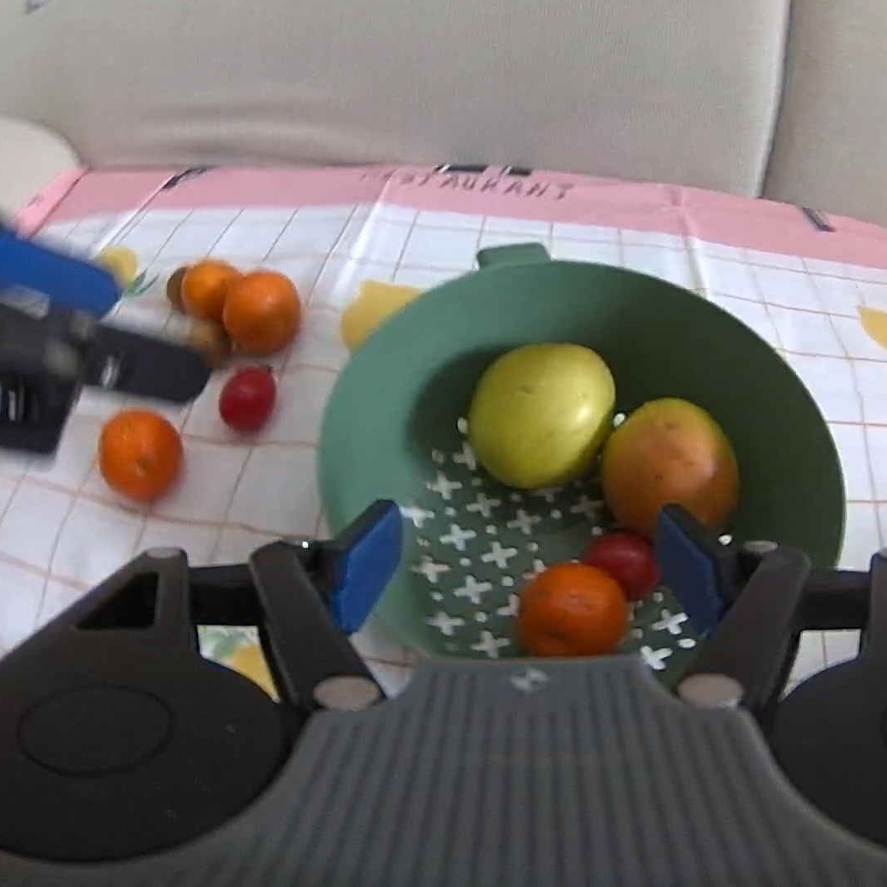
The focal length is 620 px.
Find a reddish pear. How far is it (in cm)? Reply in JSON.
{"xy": [671, 463], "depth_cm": 24.9}
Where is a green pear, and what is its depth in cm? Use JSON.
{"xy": [543, 414], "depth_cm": 26.0}
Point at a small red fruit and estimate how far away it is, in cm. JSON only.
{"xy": [623, 561], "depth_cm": 25.4}
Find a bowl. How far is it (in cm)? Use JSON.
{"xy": [779, 391], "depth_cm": 26.0}
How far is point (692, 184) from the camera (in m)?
0.546
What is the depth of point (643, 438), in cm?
25.7
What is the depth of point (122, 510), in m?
0.268
